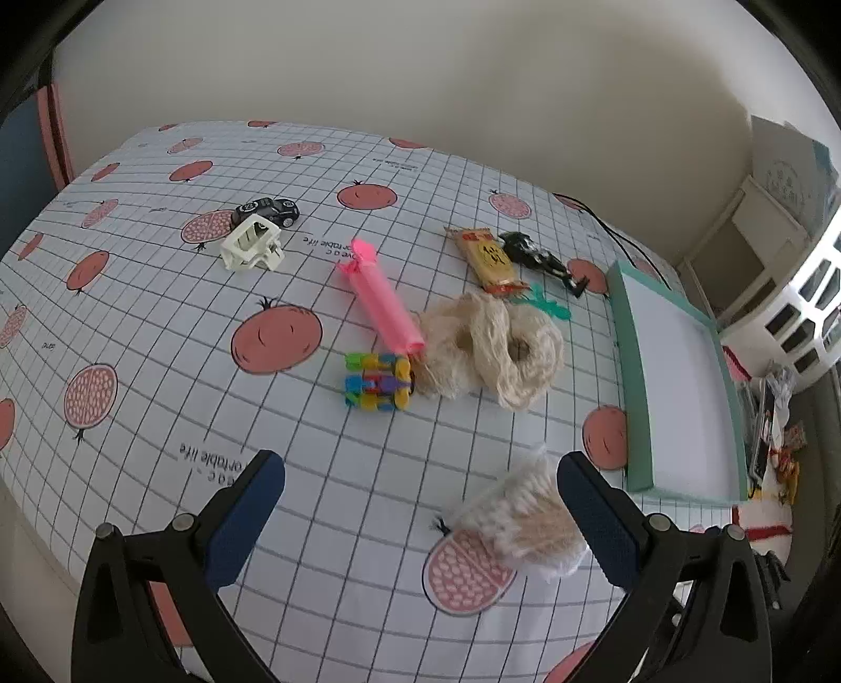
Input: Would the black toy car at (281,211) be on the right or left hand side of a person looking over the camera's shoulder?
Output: Left
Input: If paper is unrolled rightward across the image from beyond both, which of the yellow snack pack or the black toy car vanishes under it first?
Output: The black toy car
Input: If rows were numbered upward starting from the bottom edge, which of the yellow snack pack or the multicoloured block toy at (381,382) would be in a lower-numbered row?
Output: The multicoloured block toy
